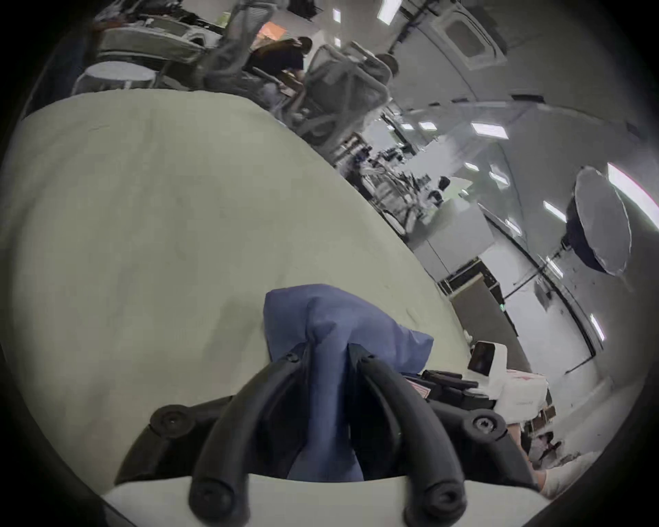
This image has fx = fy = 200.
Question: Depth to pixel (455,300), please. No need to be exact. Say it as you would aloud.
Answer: one hundred forty-two centimetres

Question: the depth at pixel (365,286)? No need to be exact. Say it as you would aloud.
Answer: thirty-five centimetres

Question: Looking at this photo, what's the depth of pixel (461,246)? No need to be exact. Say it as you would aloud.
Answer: three hundred fifteen centimetres

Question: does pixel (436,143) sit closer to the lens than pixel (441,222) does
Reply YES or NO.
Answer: NO

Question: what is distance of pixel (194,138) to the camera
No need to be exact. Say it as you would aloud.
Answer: twenty-two centimetres

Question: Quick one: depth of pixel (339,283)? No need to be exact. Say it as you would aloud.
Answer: twenty-nine centimetres

